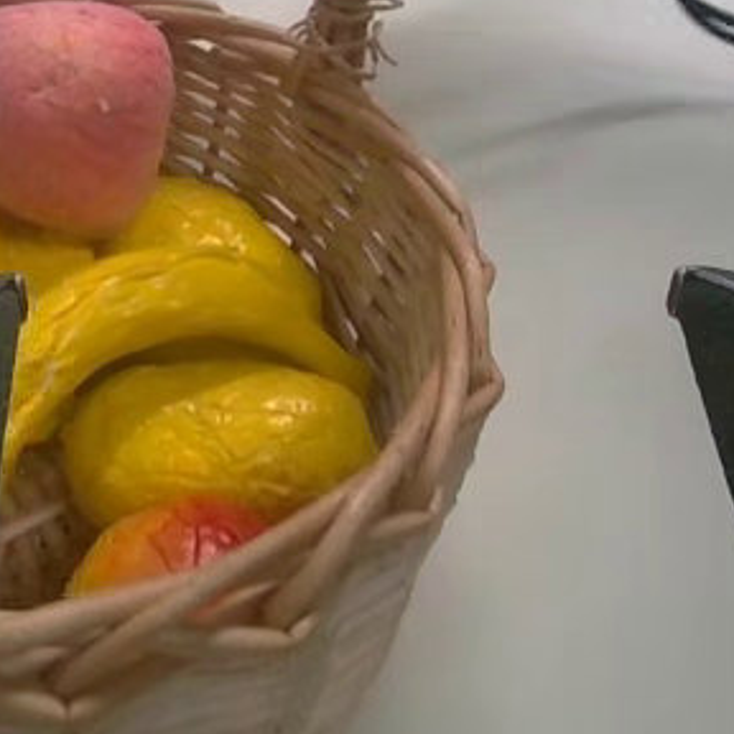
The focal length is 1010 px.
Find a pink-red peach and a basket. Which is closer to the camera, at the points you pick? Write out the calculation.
Pink-red peach: at (52, 95), depth ≈ 24.2 cm
Basket: at (166, 707), depth ≈ 14.0 cm
Depths: 14.0 < 24.2
Closer: basket
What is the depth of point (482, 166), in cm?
39.9
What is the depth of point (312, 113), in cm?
25.5
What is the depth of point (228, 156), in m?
0.282
